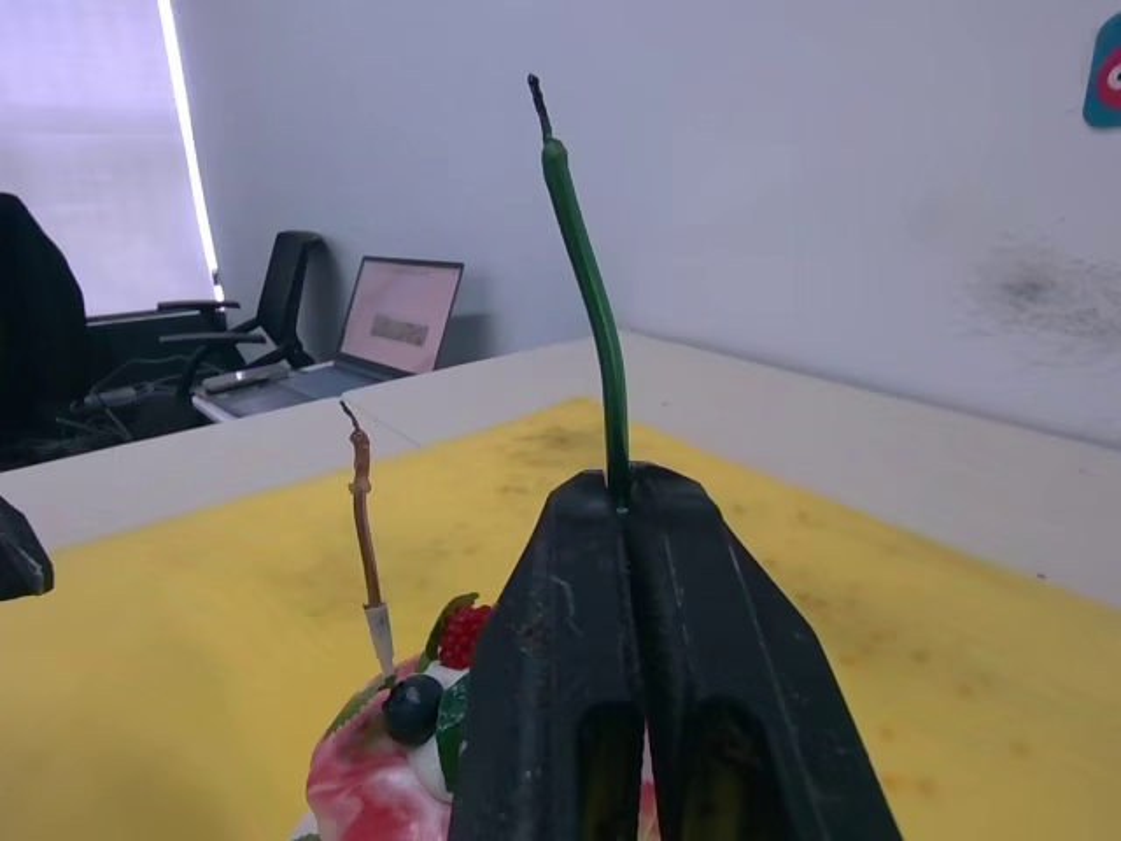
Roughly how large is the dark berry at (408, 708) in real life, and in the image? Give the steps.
Actual size ≈ 1.2 cm
Edges: (384, 704), (436, 713)
Size in the image = √((436 − 384)² + (713 − 704)²) = 53 px
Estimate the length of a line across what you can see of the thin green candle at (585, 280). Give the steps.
Actual size ≈ 4.7 cm
Edges: (556, 138), (628, 487)
Size in the image = √((628 − 556)² + (487 − 138)²) = 356 px
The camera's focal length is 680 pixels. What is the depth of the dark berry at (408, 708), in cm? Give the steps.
Distance from the camera = focal length × actual size / size in the image = 680 × 1.2 / 53 = 15.4 cm
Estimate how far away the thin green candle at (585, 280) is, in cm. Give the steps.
Distance from the camera = focal length × actual size / size in the image = 680 × 4.7 / 356 = 9.0 cm
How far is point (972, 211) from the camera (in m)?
0.567
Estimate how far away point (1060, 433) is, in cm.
54.7
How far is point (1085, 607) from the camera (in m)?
0.316
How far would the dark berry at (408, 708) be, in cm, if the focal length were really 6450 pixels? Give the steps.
Distance from the camera = focal length × actual size / size in the image = 6450 × 1.2 / 53 = 146.0 cm
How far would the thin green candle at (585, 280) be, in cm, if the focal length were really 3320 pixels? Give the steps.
Distance from the camera = focal length × actual size / size in the image = 3320 × 4.7 / 356 = 43.8 cm
